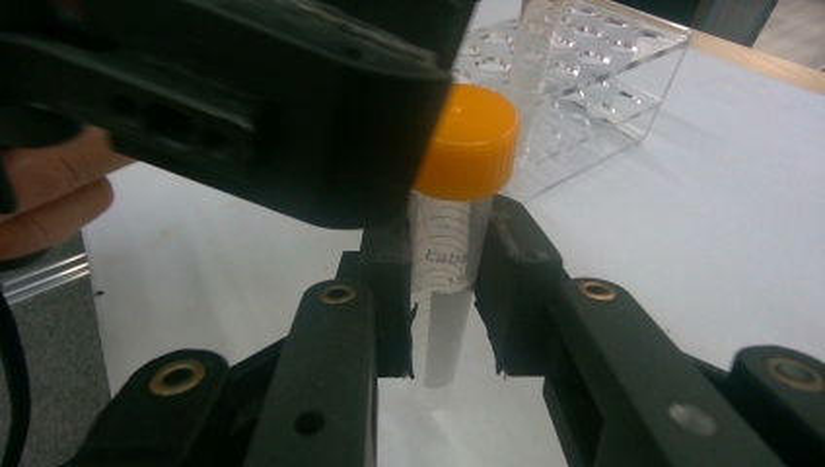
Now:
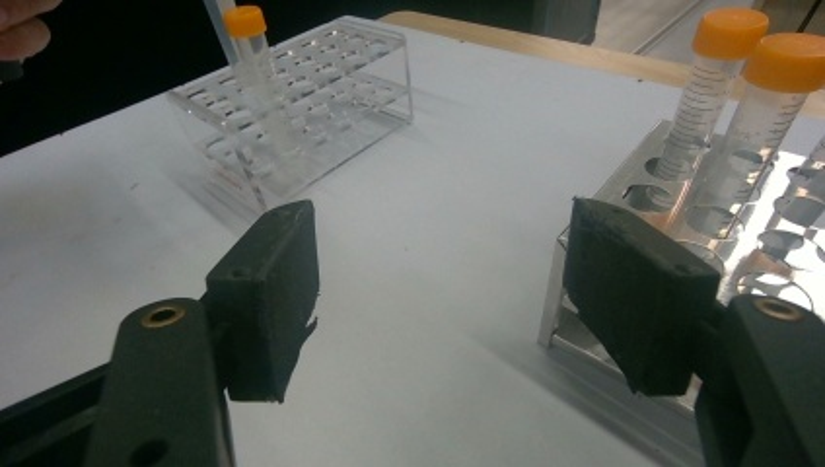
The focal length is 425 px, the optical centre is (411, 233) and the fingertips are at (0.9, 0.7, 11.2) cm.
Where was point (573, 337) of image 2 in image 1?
out of view
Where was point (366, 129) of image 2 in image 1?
[595, 144]
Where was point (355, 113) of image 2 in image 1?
[595, 123]
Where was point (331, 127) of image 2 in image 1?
[565, 135]
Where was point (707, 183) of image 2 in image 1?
out of view
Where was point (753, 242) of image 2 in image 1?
out of view
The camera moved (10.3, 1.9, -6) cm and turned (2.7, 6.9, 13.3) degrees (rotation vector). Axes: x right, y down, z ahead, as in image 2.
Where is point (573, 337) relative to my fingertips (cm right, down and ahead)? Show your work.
In image 1: out of view, so can't triangulate
Depth by eye ≈ 18.9 cm
Right of the camera = (x − centre x) × depth / focal length = (573 − 411) × 18.9 / 425 = 7.2 cm
Down from the camera = (y − centre y) × depth / focal length = (337 − 233) × 18.9 / 425 = 4.6 cm
From the fingertips = (right, down, depth) − fingertips = (7.2, 4.6, 18.9) − (0.9, 0.7, 11.2) = (6.3, 3.9, 7.7) cm
Between the fingers? no
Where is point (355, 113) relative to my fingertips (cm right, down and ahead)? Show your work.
In image 1: (595, 123)
Lens distortion: small
With the camera's turn undone = (595, 123) rotated by (-2.7, -6.9, -13.3) degrees = (510, 116)
Shift in x = 510 − 355 = 155 px
Pixels from centre = 510 − 411 = 99 px
Depth = (focal length × move right − pixels from centre × move ahead) / shift = (425 × 10.3 − 99 × (-6)) / 155 = (4377.5 − (-594)) / 155 = 4971.5 / 155 = 32.1 cm
Right of the camera = (x − centre x) × depth / focal length = (355 − 411) × 32.1 / 425 = -4.2 cm
Down from the camera = (y − centre y) × depth / focal length = (113 − 233) × 32.1 / 425 = -9.1 cm
From the fingertips = (right, down, depth) − fingertips = (-4.2, -9.1, 32.1) − (0.9, 0.7, 11.2) = (-5.1, -9.8, 20.9) cm
Between the fingers? no
